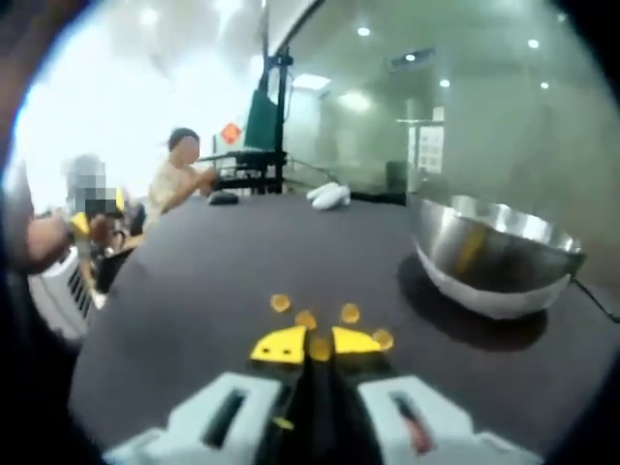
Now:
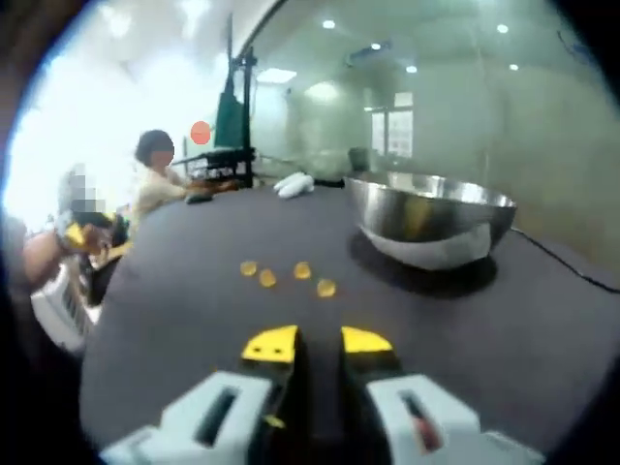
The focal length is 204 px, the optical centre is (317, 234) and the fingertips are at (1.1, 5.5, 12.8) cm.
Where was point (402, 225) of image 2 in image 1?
[463, 258]
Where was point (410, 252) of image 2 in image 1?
[464, 290]
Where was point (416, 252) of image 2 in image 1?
[470, 291]
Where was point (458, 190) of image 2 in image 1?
[519, 223]
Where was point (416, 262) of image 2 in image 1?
[467, 302]
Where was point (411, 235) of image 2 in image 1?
[469, 272]
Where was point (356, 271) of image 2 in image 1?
[395, 303]
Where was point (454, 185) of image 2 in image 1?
[516, 217]
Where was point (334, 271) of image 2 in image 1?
[367, 299]
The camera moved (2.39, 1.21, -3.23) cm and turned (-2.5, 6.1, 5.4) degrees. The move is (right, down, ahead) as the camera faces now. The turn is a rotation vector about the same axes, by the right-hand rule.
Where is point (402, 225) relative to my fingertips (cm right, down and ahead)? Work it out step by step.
In image 1: (463, 258)
Lens distortion: too large to triangulate
Depth ~ 14.7 cm
Right of the camera ~ 6.5 cm
Down from the camera ~ -0.7 cm
From the fingertips = (right, down, depth) - fingertips = (6.5, -0.7, 14.7) - (1.1, 5.5, 12.8) = (5.4, -6.2, 1.9) cm
Would closing now pinch that exact spot? no
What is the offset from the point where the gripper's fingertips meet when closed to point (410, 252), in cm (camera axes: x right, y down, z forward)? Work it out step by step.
In image 1: (464, 290)
Lens distortion: too large to triangulate
Depth ~ 16.1 cm
Right of the camera ~ 7.9 cm
Down from the camera ~ 1.5 cm
From the fingertips = (right, down, depth) - fingertips = (7.9, 1.5, 16.1) - (1.1, 5.5, 12.8) = (6.8, -4.0, 3.3) cm
Would closing now pinch that exact spot? no
